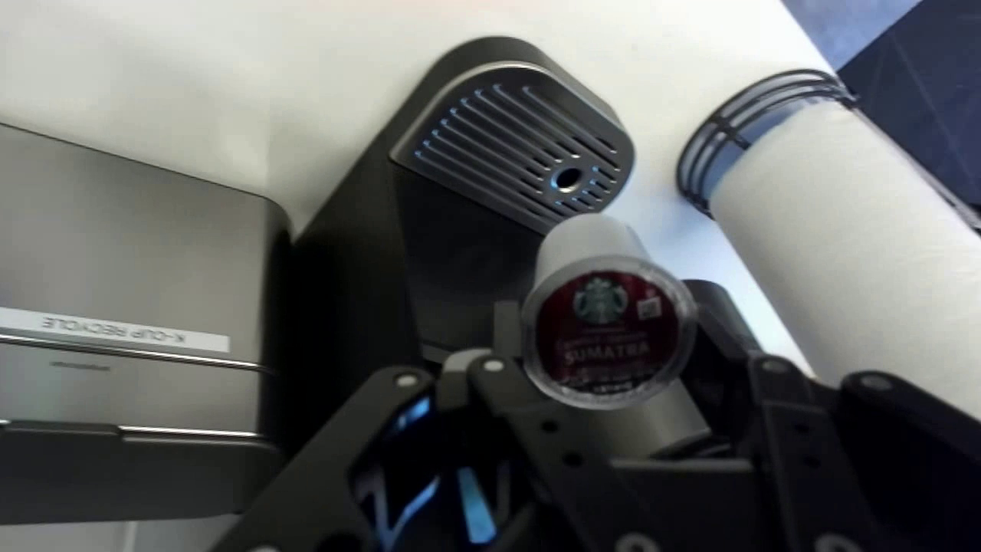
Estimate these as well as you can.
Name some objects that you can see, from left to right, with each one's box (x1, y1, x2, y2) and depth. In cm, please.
- gray metal box: [0, 126, 290, 524]; 34.8 cm
- black coffee machine: [292, 38, 635, 440]; 44.9 cm
- black wire holder: [676, 69, 857, 217]; 49.1 cm
- white paper towel roll: [711, 103, 981, 418]; 40.2 cm

